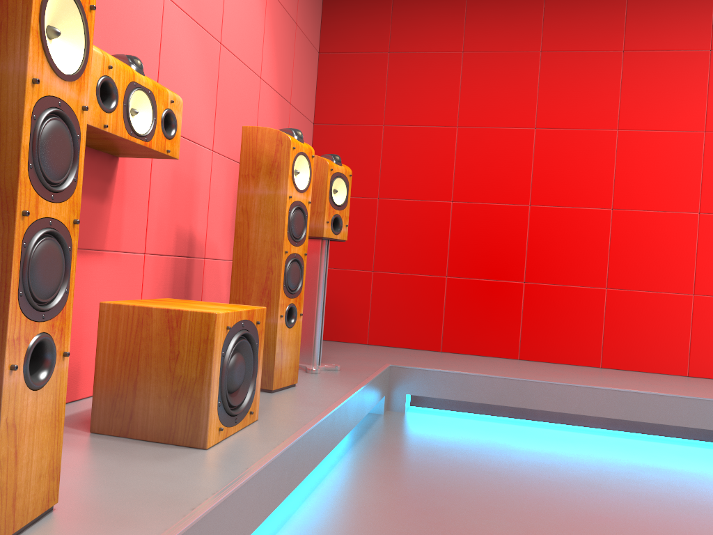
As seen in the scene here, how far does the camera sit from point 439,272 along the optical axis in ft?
13.5

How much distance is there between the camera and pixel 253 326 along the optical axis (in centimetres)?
186

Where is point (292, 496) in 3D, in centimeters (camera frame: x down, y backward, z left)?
(74, -201, 21)

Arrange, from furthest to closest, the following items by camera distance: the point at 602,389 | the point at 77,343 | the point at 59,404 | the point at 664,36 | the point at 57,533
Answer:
the point at 664,36
the point at 602,389
the point at 77,343
the point at 59,404
the point at 57,533

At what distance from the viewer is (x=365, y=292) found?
421 cm

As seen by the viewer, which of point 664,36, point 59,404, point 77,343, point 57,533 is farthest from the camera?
point 664,36

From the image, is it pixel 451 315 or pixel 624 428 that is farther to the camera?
pixel 451 315

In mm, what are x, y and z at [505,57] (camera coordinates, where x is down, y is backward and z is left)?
(-1376, -4046, -974)

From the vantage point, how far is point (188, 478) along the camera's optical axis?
1.40 meters

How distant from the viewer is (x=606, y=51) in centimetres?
391

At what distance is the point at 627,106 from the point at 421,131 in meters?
1.29

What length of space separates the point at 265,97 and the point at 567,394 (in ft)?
7.42

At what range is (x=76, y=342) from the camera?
6.60 feet

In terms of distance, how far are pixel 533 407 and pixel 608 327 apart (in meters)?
1.01

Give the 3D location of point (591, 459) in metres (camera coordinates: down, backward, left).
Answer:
(0.84, -2.70, -1.03)

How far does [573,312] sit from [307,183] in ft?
7.18

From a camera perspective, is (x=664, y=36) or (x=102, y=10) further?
(x=664, y=36)

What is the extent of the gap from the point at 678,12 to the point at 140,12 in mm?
3263

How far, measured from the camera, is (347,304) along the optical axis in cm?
424

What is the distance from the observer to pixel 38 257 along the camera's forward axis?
104 cm

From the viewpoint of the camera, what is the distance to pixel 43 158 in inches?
40.9

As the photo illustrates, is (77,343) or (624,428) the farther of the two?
(624,428)

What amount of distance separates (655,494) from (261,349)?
5.12 ft
